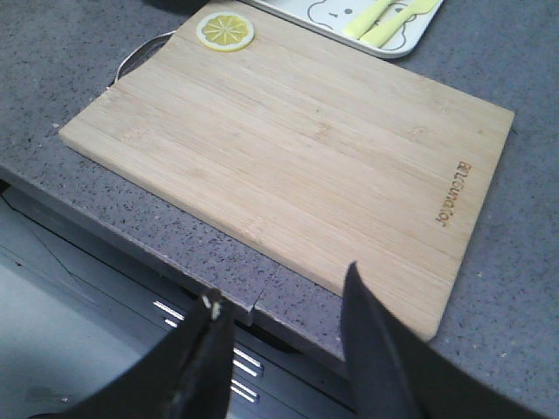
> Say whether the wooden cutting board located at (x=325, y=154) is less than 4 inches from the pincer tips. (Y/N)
N.
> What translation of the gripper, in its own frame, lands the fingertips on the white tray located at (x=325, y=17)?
1.9 inches right / 3.6 inches up / 16.7 inches forward.
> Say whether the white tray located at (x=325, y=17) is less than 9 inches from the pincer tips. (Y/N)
N.
